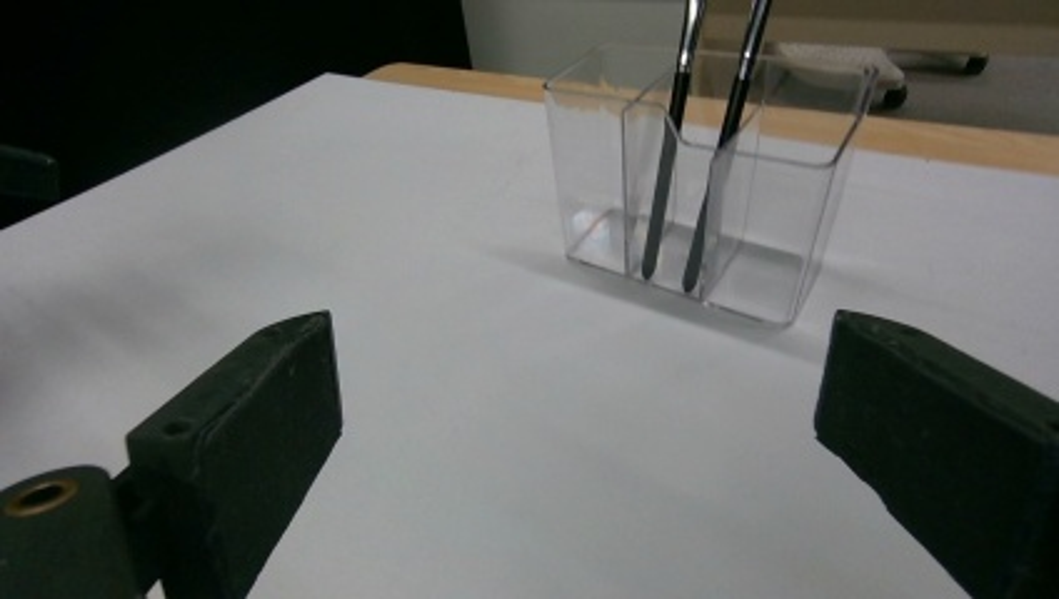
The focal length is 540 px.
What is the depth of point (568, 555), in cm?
19.1
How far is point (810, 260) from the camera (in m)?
0.230
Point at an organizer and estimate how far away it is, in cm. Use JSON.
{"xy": [773, 175], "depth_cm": 20.8}
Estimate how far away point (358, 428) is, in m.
0.246
